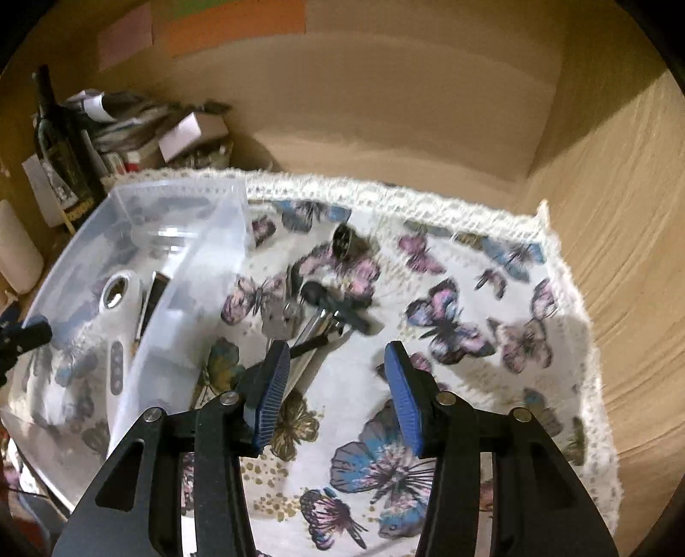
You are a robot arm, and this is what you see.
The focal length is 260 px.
Query: Estimate the camera's range to the bin at (180,202).
Result: 205 mm
Query: From where this photo was taken, how far away is the spot at (347,499)?
Result: 120 mm
Query: Depth check: is the spot at (412,433) in front of the spot at (428,462) from the camera's point of view?
Result: Yes
